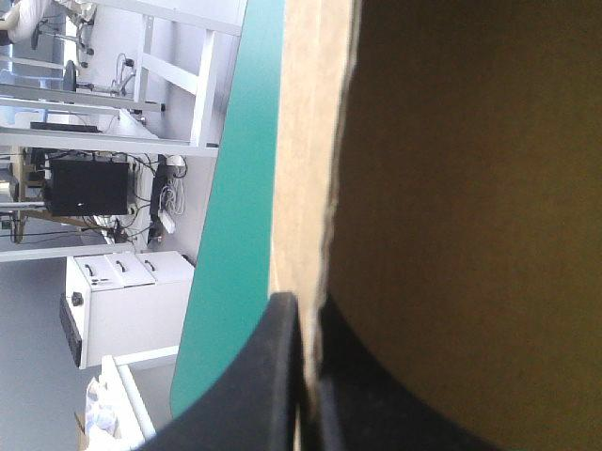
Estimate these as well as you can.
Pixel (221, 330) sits 0.575 m from the camera.
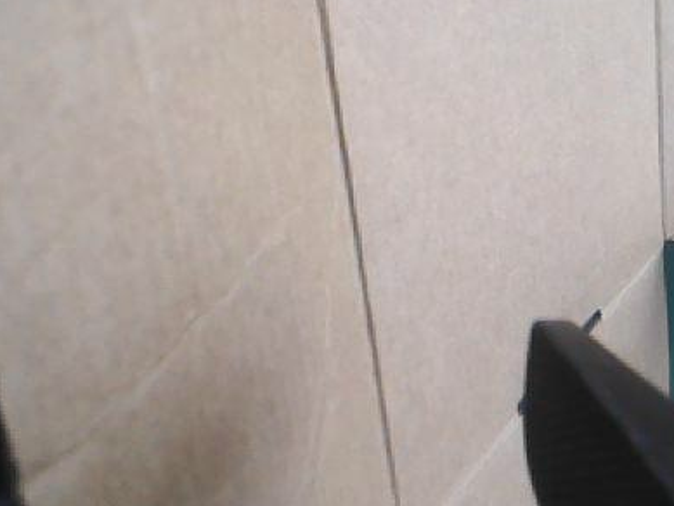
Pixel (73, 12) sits 0.108 m from the camera.
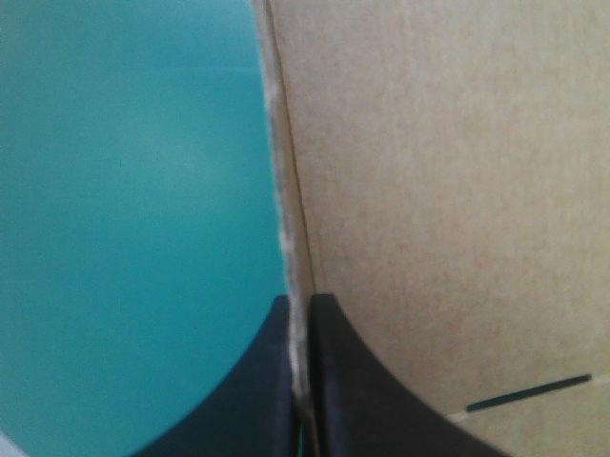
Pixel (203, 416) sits 0.070 m from the camera.
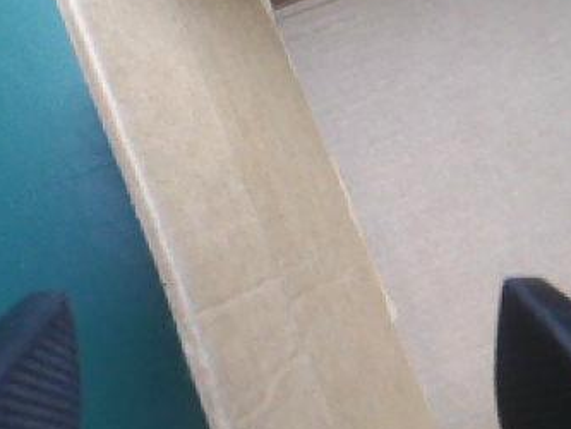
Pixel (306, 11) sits 0.306 m from the camera.
